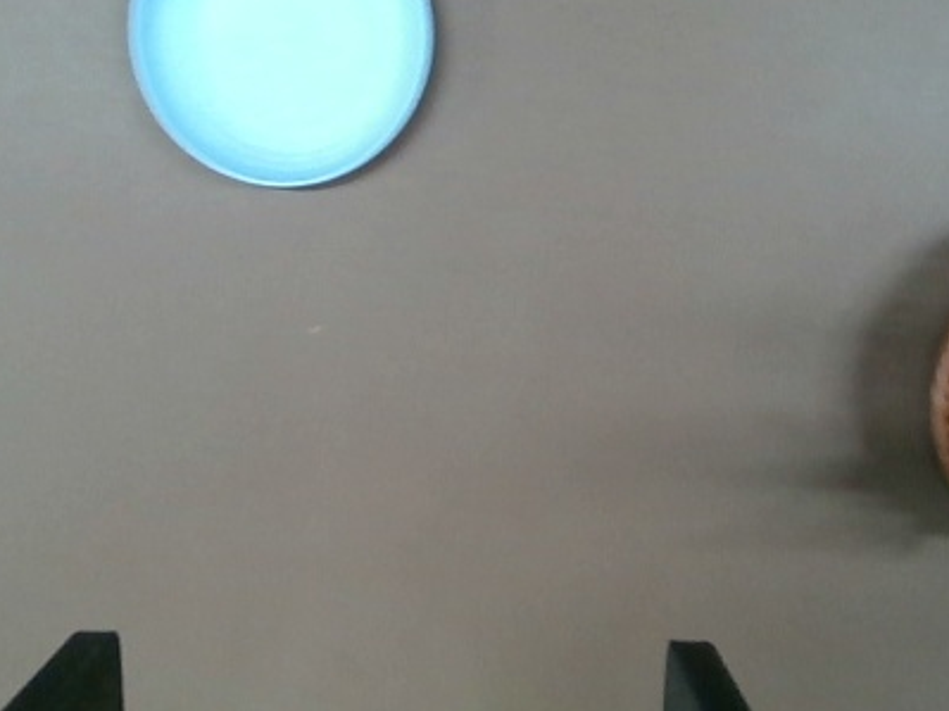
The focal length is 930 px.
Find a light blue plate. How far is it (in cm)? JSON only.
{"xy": [279, 13], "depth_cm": 62.4}
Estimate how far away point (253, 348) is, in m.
0.676
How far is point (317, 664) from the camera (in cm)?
72.4
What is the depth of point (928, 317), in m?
0.652
